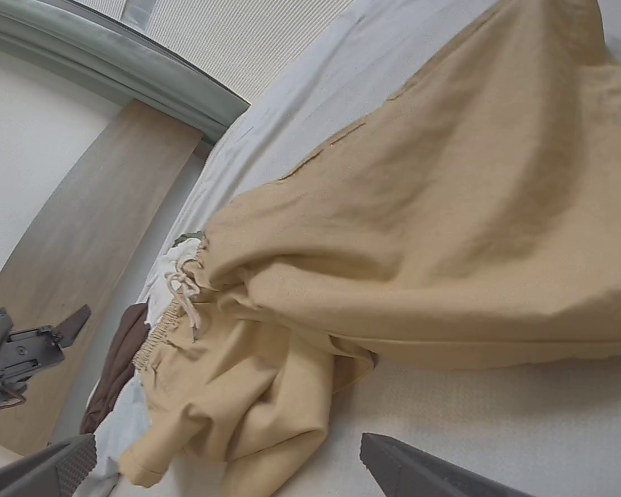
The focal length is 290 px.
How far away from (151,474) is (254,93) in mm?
1411

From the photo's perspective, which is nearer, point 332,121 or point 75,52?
point 332,121

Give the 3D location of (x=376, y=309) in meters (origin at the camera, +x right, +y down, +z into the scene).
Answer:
(0.027, 0.024, 0.119)

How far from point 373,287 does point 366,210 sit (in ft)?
0.144

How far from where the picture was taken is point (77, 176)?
33.83 inches

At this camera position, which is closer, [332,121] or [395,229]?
[395,229]

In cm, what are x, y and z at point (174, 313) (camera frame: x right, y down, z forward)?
(-18.1, 8.6, 35.2)

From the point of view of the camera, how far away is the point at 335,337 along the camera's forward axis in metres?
0.137

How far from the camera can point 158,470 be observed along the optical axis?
0.114 metres

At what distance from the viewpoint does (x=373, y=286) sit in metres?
0.139

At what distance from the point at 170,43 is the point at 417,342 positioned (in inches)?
58.50

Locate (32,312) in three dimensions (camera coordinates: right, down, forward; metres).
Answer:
(-0.860, 0.179, 0.617)

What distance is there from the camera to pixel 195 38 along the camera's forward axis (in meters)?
1.049

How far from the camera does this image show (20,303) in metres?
0.599

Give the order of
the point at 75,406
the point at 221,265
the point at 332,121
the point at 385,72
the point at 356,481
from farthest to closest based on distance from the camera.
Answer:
the point at 75,406, the point at 332,121, the point at 385,72, the point at 221,265, the point at 356,481

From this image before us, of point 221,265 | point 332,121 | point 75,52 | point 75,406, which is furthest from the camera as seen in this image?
point 75,52

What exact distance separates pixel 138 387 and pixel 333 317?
0.372 meters

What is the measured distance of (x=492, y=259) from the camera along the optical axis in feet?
0.382

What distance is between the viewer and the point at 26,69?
85.6 cm

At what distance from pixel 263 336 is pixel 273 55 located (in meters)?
1.241

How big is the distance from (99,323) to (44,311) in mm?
193

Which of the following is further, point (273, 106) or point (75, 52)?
point (75, 52)

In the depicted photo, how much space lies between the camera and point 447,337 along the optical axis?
0.101 meters
